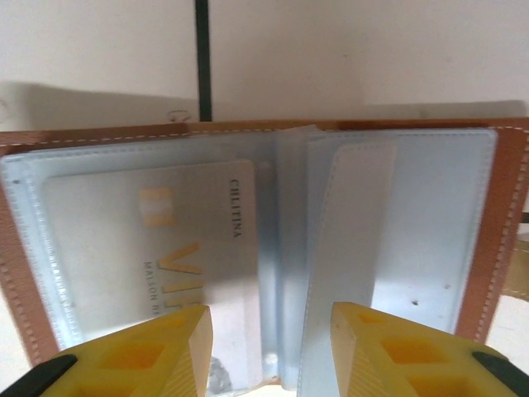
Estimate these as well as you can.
1. How big is the gap between the gripper tips and the pale silver credit card at x=157, y=240? I need it in cm. Return JSON.
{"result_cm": 4.1}
